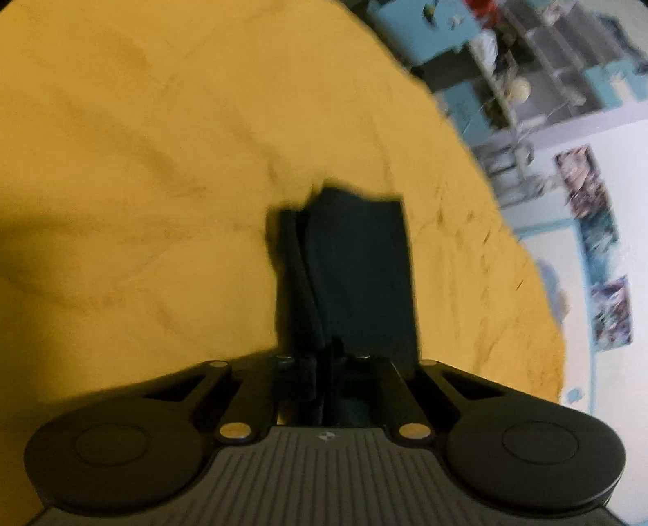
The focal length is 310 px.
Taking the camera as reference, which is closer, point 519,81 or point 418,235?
point 418,235

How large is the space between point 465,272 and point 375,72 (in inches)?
10.78

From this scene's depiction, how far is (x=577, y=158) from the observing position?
138.9cm

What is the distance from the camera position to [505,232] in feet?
1.91

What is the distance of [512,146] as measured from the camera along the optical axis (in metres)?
1.34

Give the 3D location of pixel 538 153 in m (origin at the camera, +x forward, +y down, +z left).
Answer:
(1.570, -0.724, -1.398)

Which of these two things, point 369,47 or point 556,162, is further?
point 556,162

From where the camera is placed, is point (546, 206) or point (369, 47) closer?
point (369, 47)

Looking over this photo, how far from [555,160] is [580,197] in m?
0.29

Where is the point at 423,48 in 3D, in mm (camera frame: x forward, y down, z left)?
(1195, -1060, -485)

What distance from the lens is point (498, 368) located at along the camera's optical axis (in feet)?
1.73

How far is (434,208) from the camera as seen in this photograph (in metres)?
0.31

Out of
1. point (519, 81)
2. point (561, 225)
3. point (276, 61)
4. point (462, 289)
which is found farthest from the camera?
point (561, 225)

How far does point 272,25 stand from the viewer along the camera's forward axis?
0.464 ft

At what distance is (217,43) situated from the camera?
0.12 m

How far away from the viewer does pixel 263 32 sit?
13.6 cm

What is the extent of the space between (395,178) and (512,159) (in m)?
1.61

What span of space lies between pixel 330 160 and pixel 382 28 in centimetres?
150.3

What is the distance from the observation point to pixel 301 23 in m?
0.16

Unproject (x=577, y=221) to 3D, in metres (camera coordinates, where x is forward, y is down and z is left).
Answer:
(1.399, -0.266, -1.540)

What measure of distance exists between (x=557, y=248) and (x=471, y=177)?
62.76 inches

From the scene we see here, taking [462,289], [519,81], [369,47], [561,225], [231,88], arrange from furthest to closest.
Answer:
[561,225] > [519,81] > [462,289] > [369,47] > [231,88]

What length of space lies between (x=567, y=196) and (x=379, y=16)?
149.9 centimetres
